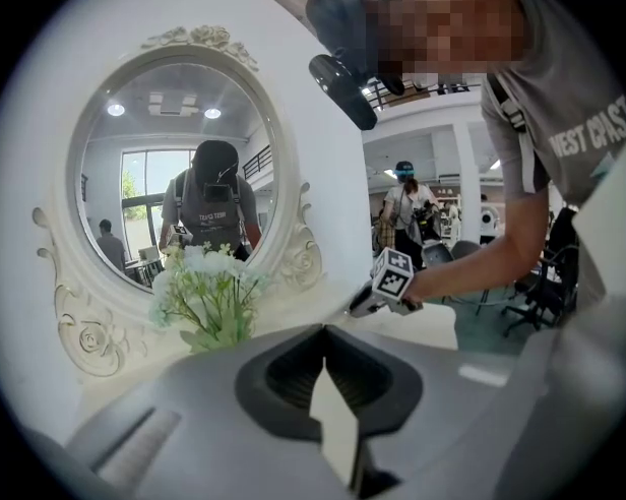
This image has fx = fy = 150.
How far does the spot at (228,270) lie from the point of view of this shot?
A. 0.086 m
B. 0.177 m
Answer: B. 0.177 m
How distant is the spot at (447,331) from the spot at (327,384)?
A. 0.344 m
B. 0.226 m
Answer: A. 0.344 m
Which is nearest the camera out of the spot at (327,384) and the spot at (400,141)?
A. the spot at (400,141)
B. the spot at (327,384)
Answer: B. the spot at (327,384)
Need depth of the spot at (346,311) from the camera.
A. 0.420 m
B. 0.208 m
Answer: A. 0.420 m
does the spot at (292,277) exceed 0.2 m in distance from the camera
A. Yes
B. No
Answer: A. Yes
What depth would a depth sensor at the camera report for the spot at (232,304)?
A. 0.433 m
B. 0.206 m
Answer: B. 0.206 m
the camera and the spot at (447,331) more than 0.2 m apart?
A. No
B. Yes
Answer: B. Yes
